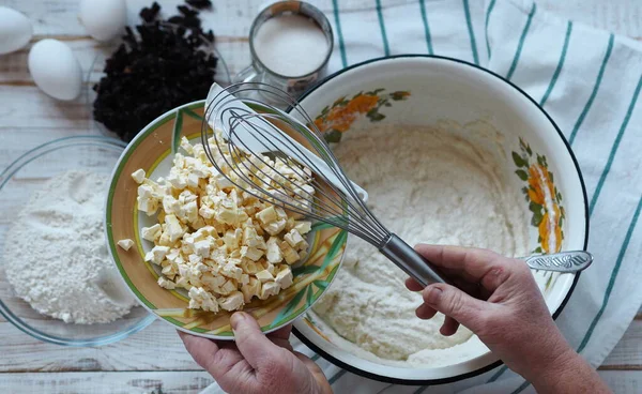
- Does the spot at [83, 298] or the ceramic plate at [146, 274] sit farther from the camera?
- Comparing the ceramic plate at [146, 274] and the spot at [83, 298], the more distant object is the spot at [83, 298].
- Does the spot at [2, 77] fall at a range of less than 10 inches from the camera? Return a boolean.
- False
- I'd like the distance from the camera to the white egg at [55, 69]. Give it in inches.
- The scene depth at the white egg at [55, 69] is 33.7 inches.
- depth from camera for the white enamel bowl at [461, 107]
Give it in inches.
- The scene depth at the white enamel bowl at [461, 107] is 32.6 inches.
